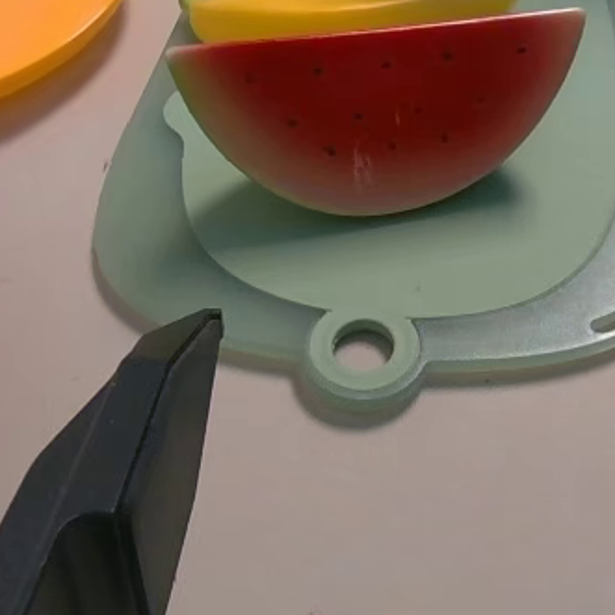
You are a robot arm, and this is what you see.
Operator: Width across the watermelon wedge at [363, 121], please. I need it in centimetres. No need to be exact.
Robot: 6 centimeters or so.
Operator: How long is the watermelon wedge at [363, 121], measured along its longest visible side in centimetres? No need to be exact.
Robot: It's 11 centimeters long.
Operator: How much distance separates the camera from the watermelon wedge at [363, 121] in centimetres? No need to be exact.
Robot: Somewhere near 22 centimeters.
